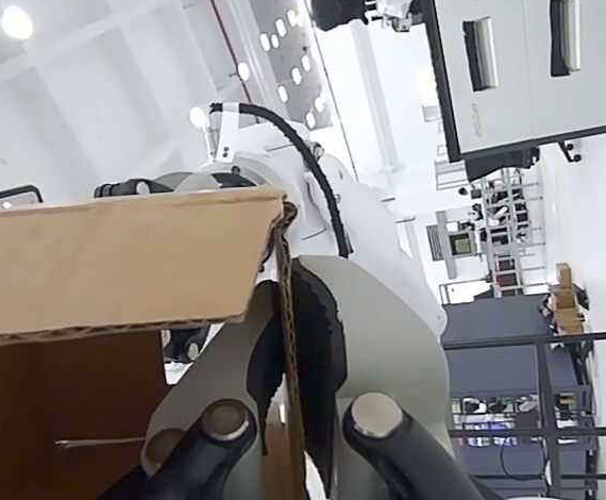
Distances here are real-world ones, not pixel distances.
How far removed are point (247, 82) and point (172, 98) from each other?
1.475m

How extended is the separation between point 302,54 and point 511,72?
723.6 centimetres

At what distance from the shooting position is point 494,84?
2.927 ft

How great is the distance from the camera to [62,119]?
5146 mm

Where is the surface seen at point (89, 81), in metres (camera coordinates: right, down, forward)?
(-2.214, -1.697, 5.475)

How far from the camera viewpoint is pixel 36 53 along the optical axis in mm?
4977

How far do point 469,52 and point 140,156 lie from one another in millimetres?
5518

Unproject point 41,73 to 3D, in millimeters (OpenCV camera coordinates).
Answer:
(-2467, -1623, 5008)

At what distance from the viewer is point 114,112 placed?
569.9 cm

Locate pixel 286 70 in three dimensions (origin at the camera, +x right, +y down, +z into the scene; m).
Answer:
(-0.298, -2.584, 7.755)

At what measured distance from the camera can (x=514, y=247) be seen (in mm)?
6790

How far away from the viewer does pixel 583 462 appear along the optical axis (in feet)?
14.291

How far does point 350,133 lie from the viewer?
8004 mm

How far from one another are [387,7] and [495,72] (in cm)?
119.0

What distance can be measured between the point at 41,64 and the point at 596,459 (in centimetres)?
638.8

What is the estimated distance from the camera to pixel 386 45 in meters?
7.457

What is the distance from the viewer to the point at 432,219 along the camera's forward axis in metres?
7.550
